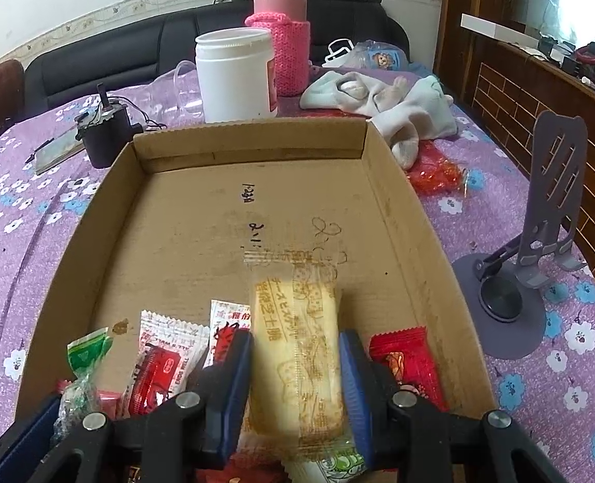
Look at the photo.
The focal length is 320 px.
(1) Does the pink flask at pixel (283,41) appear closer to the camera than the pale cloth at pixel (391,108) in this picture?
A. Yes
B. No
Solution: B. No
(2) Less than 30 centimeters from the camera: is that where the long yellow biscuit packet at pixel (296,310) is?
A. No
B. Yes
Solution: B. Yes
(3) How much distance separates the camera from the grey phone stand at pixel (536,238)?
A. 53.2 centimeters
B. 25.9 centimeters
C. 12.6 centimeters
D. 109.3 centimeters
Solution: C. 12.6 centimeters
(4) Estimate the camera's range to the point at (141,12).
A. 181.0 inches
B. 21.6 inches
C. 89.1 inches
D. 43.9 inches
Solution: D. 43.9 inches
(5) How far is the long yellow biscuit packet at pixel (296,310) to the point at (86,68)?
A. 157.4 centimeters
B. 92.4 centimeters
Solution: A. 157.4 centimeters
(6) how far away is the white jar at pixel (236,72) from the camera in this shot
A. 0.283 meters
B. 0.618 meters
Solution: A. 0.283 meters
